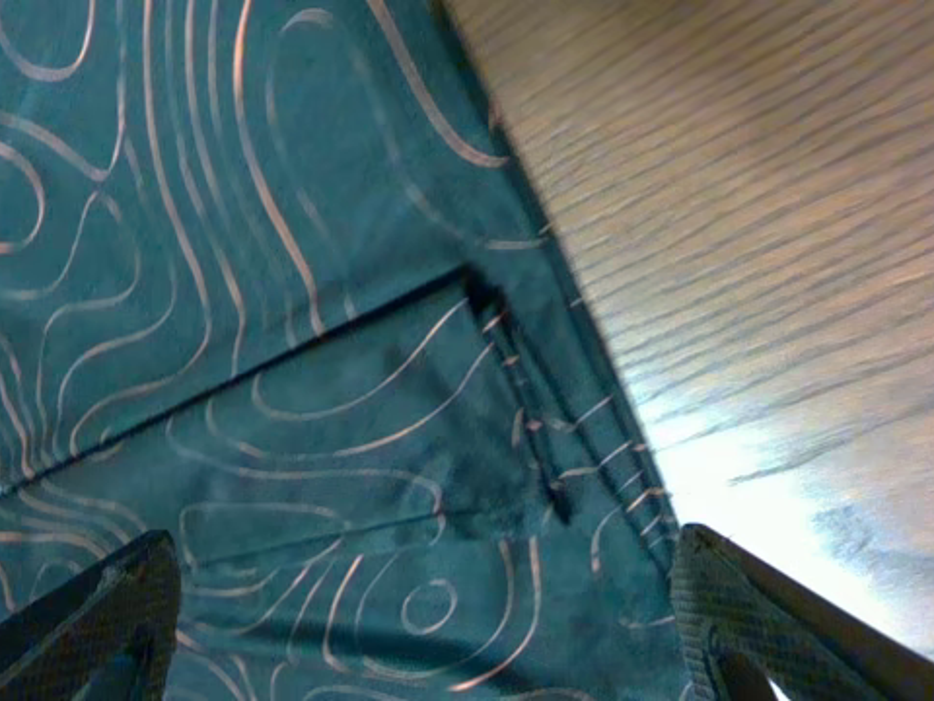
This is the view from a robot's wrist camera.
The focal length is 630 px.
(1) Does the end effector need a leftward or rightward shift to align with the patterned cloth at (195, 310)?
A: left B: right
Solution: A
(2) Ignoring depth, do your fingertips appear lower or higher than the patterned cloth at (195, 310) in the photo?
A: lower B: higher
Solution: A
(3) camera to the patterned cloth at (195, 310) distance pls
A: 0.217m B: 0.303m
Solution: A
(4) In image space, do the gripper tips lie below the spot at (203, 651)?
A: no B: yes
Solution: A
